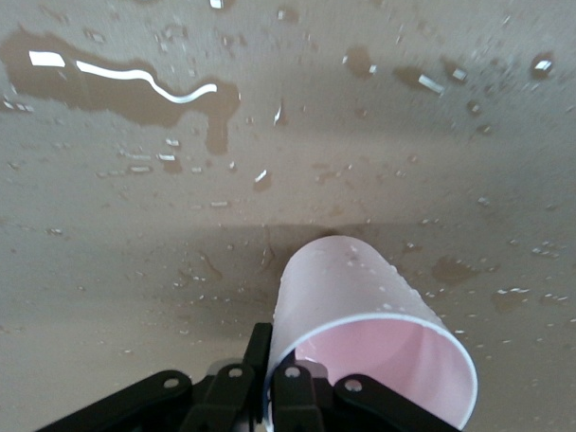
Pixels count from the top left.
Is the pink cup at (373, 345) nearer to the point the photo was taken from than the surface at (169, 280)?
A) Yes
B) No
A) Yes
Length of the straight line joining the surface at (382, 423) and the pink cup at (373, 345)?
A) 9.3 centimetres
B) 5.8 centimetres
A) 9.3 centimetres
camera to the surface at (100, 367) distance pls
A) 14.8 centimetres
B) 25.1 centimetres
B) 25.1 centimetres
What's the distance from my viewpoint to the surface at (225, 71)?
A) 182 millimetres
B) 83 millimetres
A) 182 millimetres
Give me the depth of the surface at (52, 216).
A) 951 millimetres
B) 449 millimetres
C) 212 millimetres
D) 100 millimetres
C) 212 millimetres
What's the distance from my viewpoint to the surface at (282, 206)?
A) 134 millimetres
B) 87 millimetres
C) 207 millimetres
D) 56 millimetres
C) 207 millimetres
